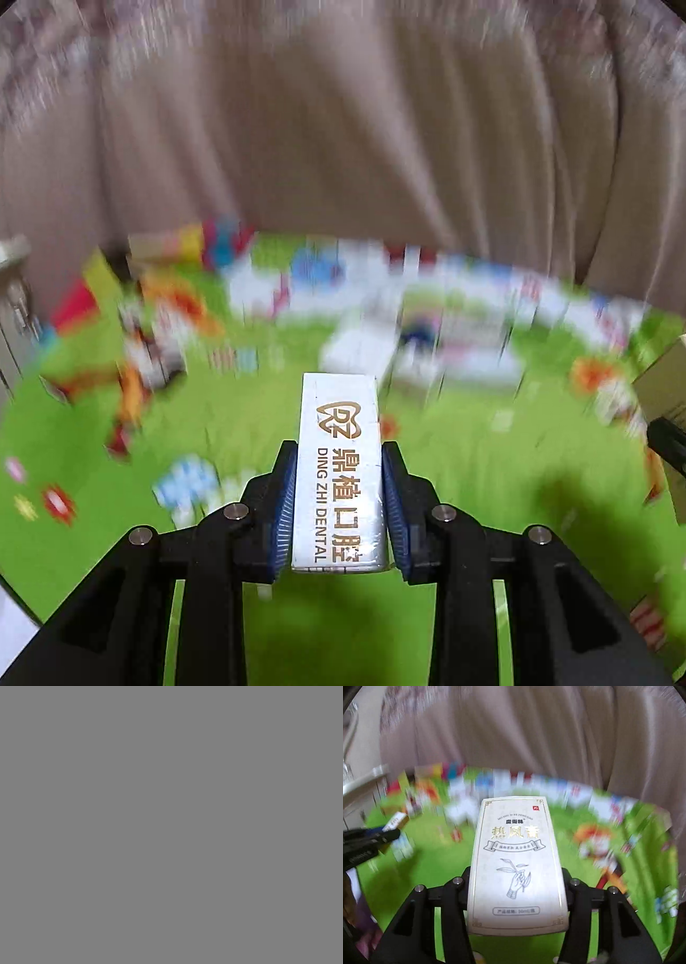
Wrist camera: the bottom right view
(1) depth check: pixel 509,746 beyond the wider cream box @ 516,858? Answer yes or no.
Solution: Yes.
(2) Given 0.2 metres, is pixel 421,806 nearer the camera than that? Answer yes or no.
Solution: No.
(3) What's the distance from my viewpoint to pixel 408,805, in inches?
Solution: Roughly 14.6 inches.
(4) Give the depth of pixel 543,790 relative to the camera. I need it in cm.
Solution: Roughly 49.0 centimetres.
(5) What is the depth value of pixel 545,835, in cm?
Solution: Roughly 8.5 centimetres.
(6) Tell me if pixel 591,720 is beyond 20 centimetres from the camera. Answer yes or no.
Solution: Yes.
